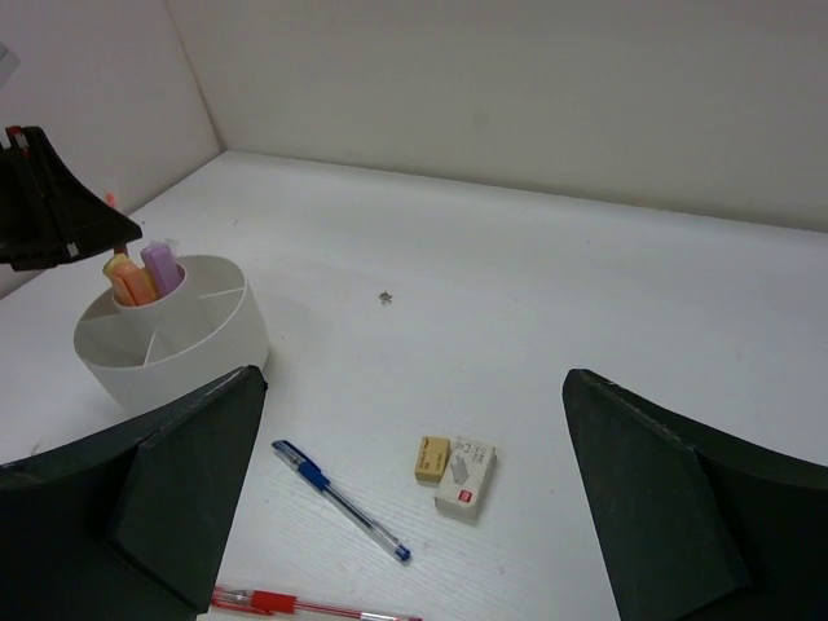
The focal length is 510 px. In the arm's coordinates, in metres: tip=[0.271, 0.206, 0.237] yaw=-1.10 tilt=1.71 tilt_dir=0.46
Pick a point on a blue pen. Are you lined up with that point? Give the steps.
Blue pen: at (289, 453)
Going straight down, the gripper lands: below the picture
Error right in the picture ≈ -0.129 m
Error up in the picture ≈ 0.133 m
Picture right, in the arm's axes = (cos(yaw), sin(yaw)) = (cos(-1.10), sin(-1.10)) = (0.454, -0.891)
Picture up, in the arm's axes = (-sin(yaw), cos(yaw)) = (0.891, 0.454)
Move = error right × picture right + error up × picture up = -0.129 × (0.454, -0.891) + 0.133 × (0.891, 0.454) = (0.060, 0.175) m
New position = tip + move = (0.271, 0.206) + (0.060, 0.175) = (0.331, 0.381) m
Distance to move = √(0.060² + 0.175²) = 0.185 m
Lined up (within 0.02 m)? 0.185 ≥ 0.02, so no
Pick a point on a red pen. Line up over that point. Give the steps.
Red pen: at (239, 600)
Going straight down, the gripper lands: below the picture
Error right in the picture ≈ -0.142 m
Error up in the picture ≈ 0.024 m
Picture right, in the arm's axes = (cos(yaw), sin(yaw)) = (cos(-1.10), sin(-1.10)) = (0.454, -0.891)
Picture up, in the arm's axes = (-sin(yaw), cos(yaw)) = (0.891, 0.454)
Move = error right × picture right + error up × picture up = -0.142 × (0.454, -0.891) + 0.024 × (0.891, 0.454) = (-0.043, 0.137) m
New position = tip + move = (0.271, 0.206) + (-0.043, 0.137) = (0.228, 0.343) m
Distance to move = √((-0.043)² + 0.137²) = 0.144 m
Already lined up (within 0.02 m)? 0.144 ≥ 0.02, so no
